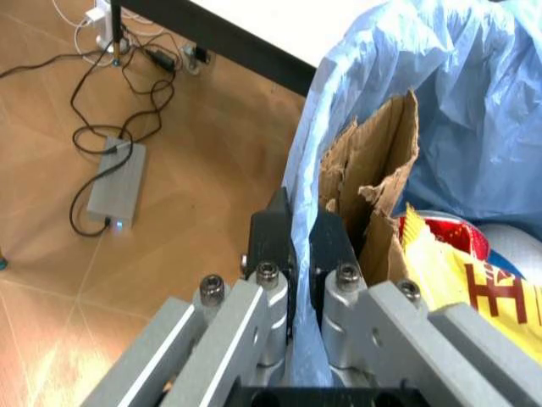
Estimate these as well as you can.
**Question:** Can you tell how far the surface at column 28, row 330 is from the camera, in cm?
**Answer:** 74.2cm

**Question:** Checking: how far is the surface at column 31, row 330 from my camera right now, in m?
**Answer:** 0.744m

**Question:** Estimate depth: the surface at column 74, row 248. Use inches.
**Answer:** 34.1in

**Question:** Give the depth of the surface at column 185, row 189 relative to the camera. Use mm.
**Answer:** 1095mm

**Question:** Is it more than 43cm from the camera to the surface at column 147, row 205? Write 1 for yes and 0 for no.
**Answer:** 1

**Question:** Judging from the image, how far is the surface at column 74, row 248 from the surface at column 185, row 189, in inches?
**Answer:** 15.5in

